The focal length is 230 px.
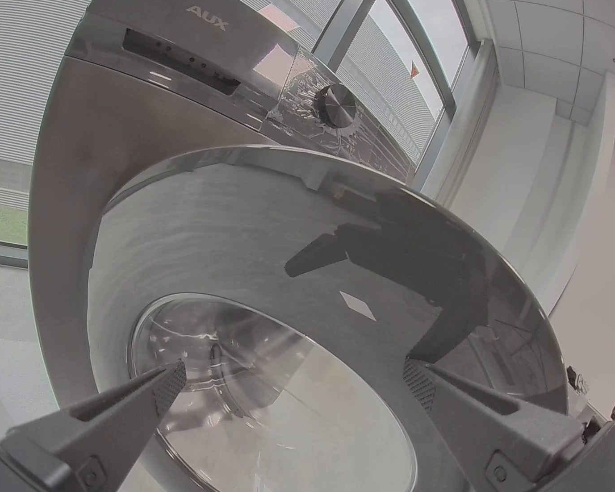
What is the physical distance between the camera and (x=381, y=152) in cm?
37.5

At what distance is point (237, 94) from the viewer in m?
0.205

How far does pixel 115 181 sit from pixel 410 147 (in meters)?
2.070

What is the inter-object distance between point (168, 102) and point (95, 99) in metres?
0.068

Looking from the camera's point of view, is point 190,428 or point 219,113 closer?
point 219,113

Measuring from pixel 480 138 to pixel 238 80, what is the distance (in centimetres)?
294.2

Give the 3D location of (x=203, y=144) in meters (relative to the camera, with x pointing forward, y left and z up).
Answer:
(0.214, 0.106, 0.106)

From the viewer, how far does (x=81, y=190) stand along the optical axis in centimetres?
15.9

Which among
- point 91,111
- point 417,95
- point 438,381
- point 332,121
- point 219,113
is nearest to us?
point 438,381

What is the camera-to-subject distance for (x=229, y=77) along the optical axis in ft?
0.616

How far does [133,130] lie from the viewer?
0.167 meters

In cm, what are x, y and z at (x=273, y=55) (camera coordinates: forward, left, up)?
(20.3, 3.3, 20.4)

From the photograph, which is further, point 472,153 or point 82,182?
point 472,153

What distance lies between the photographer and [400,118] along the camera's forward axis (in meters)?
1.517

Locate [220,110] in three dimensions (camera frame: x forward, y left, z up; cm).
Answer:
(20.5, 8.6, 13.9)

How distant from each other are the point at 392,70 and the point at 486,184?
1.638 metres

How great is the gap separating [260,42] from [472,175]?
2.756m

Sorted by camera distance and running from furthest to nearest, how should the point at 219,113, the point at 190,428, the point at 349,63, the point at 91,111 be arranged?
the point at 349,63
the point at 190,428
the point at 219,113
the point at 91,111

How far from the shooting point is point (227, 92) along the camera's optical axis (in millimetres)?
199

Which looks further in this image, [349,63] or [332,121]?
[349,63]

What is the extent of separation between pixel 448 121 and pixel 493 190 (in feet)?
2.851

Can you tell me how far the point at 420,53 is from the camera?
1314mm

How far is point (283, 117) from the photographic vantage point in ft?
0.802
